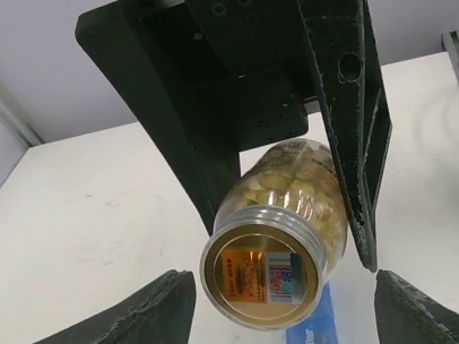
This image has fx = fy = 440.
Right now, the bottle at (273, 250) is 0.7 in from the gripper tips.
